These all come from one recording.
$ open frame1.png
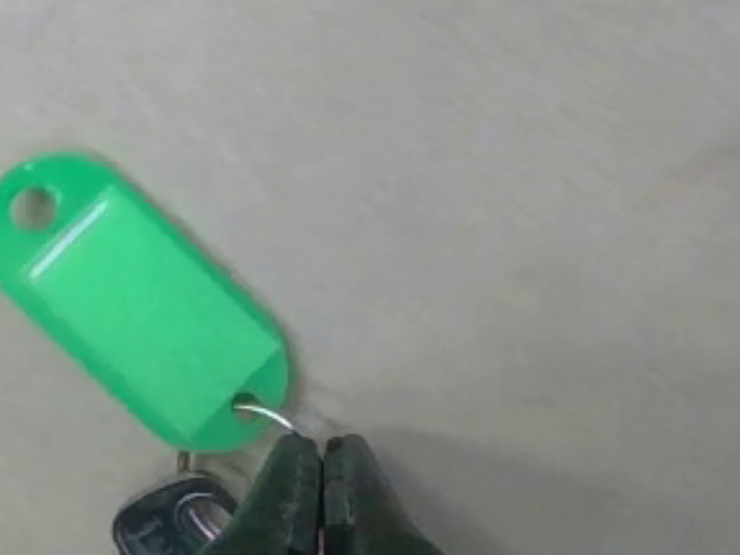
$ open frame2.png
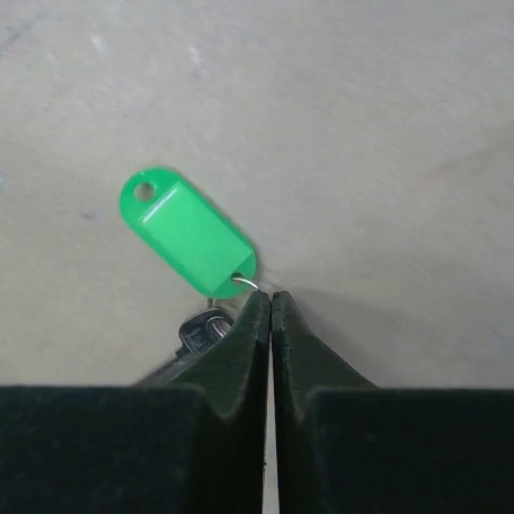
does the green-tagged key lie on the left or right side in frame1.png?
left
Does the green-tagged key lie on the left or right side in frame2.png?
left
